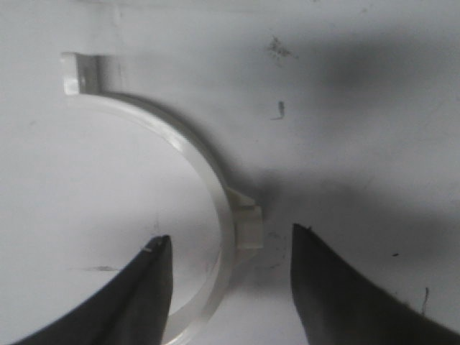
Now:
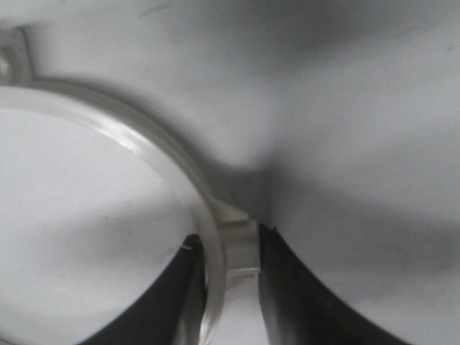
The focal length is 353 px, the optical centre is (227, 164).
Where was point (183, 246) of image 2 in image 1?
on the gripper
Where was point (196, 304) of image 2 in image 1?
on the gripper
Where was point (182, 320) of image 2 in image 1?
on the gripper
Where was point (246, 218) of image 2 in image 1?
moved
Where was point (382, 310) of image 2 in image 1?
out of view
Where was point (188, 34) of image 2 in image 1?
out of view
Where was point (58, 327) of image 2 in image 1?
out of view
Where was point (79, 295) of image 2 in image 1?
out of view
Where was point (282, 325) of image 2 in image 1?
on the gripper
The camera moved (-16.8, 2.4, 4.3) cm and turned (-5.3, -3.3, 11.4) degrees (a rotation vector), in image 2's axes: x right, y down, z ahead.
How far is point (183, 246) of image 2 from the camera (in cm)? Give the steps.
Same point in image 1: it moves with the camera, so can't triangulate
Depth by eye ≈ 10.4 cm
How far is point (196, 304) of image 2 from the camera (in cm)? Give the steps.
Same point in image 1: it moves with the camera, so can't triangulate
Depth by eye ≈ 9.2 cm
